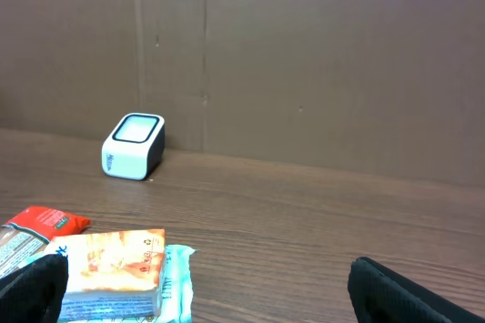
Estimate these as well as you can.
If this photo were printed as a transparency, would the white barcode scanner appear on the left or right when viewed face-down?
right
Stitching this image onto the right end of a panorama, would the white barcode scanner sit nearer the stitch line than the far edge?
yes
